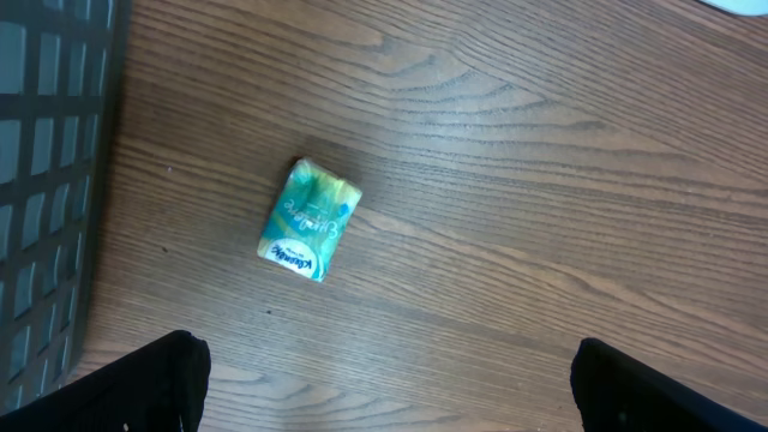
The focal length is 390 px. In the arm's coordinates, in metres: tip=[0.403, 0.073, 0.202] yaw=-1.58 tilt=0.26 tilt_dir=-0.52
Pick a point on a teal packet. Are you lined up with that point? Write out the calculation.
Teal packet: at (318, 199)
Where the gripper would land: (351, 206)
Gap right in the image ~ -0.022 m
Gap up in the image ~ 0.005 m
Image right, in the arm's axes = (cos(yaw), sin(yaw)) = (cos(-1.58), sin(-1.58)) = (-0.009, -1.000)
Image up, in the arm's axes = (-sin(yaw), cos(yaw)) = (1.000, -0.009)
Move = gap right * image right + gap up * image up = -0.022 * (-0.009, -1.000) + 0.005 * (1.000, -0.009) = (0.005, 0.022) m
New position = tip + move = (0.403, 0.073) + (0.005, 0.022) = (0.408, 0.095) m
Length of the move = sqrt(0.005**2 + 0.022**2) = 0.023 m
Lined up (within 0.02 m)? 0.023 >= 0.02, so no
